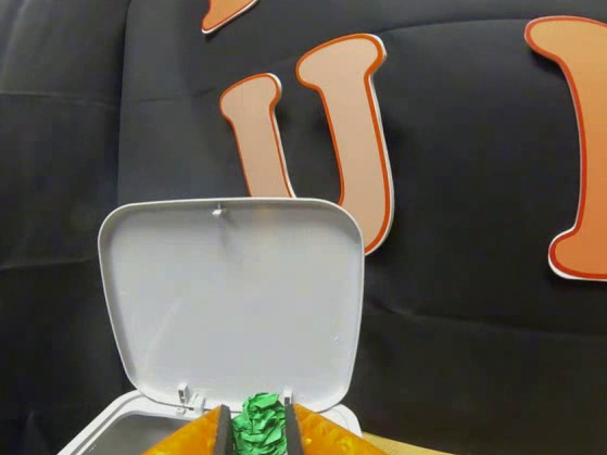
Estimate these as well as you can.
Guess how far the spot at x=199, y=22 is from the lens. 22.0 in
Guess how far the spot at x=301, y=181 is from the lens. 18.6 in
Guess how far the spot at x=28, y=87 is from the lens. 21.0 in
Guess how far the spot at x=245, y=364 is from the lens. 9.8 in
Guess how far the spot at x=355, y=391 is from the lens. 19.4 in
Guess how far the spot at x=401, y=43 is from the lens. 14.1 in
